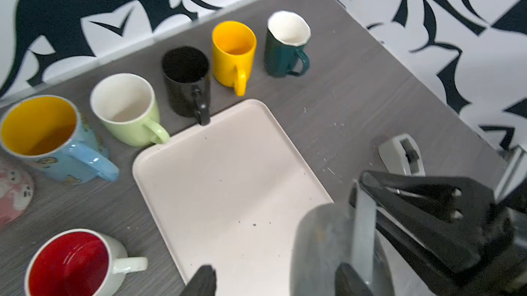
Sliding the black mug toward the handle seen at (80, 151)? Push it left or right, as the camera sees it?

Left.

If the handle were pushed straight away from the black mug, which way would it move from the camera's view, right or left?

Left.

